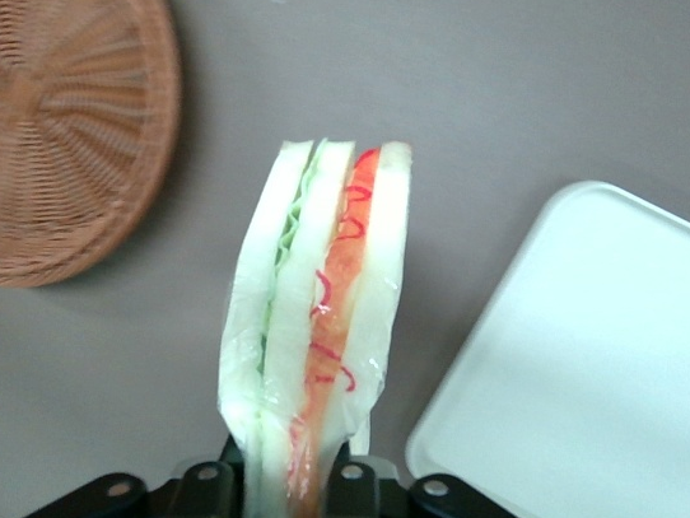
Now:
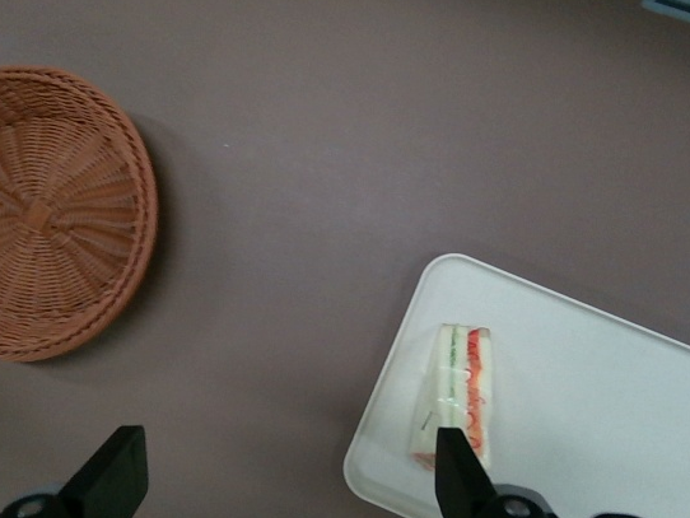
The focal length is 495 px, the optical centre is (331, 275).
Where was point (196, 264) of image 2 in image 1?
[231, 172]
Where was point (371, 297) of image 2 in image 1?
[468, 234]
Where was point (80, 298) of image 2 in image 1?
[81, 209]
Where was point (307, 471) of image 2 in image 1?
hidden
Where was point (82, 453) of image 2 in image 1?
[90, 397]
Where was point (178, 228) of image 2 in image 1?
[208, 121]
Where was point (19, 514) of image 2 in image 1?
on the gripper
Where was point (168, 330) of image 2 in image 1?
[193, 258]
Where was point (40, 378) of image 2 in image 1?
[38, 305]
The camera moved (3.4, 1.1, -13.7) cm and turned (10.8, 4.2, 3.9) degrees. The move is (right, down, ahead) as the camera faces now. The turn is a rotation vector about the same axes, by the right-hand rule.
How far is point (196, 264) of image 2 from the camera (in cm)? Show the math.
Match in image 1: (231, 172)
Lens distortion: small
With the camera's turn undone = (231, 172) rotated by (-10.8, -4.2, -3.9) degrees = (191, 274)
Disparity in y = 274 - 264 = 10 px
Pixels from centre = 274 - 275 = -1 px
Depth = (focal length * move down - pixels from centre * move ahead) / disparity = (495 * 1.1 - (-1) * (-13.7)) / 10 = (544.5 - 13.7) / 10 = 530.8 / 10 = 53.1 cm
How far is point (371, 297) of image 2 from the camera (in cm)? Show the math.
Match in image 1: (468, 234)
Lens distortion: small
With the camera's turn undone = (468, 234) rotated by (-10.8, -4.2, -3.9) degrees = (430, 320)
Disparity in x = 430 - 371 = 59 px
Pixels from centre = 430 - 331 = 99 px
Depth = (focal length * move right - pixels from centre * move ahead) / disparity = (495 * 3.4 - 99 * (-13.7)) / 59 = (1683 - (-1356.3)) / 59 = 3039.3 / 59 = 51.5 cm
